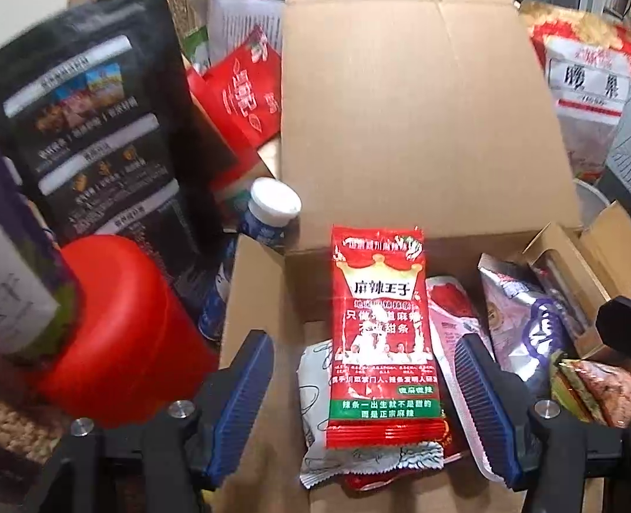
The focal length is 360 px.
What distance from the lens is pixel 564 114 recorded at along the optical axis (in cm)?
29.1

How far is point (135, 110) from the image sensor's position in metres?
0.187

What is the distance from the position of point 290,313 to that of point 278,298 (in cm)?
2.7

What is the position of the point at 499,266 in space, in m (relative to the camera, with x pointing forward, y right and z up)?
(0.243, 0.135, -0.008)

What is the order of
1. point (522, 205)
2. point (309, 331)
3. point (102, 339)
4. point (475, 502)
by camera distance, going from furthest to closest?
point (309, 331)
point (522, 205)
point (475, 502)
point (102, 339)

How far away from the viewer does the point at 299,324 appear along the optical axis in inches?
10.72

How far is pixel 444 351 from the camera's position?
8.67 inches

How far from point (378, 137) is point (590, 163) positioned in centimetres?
27.8

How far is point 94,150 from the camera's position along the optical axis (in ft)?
0.603

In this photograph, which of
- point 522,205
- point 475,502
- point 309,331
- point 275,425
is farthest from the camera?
point 309,331

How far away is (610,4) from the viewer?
98.7cm

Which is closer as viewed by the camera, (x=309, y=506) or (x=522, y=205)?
(x=309, y=506)

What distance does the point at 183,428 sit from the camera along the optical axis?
0.072m

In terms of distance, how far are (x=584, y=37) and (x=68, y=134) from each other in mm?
468

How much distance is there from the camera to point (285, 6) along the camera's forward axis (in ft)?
0.892

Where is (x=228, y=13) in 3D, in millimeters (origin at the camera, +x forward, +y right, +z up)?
(345, -111, 279)

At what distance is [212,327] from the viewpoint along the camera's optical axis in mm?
269

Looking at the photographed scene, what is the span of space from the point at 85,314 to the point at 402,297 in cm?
16.6

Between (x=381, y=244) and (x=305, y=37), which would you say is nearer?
(x=381, y=244)

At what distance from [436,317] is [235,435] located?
188 millimetres

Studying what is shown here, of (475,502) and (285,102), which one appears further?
(285,102)

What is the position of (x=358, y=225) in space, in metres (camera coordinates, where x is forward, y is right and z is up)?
(0.240, 0.029, 0.020)

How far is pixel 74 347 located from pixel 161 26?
0.183m
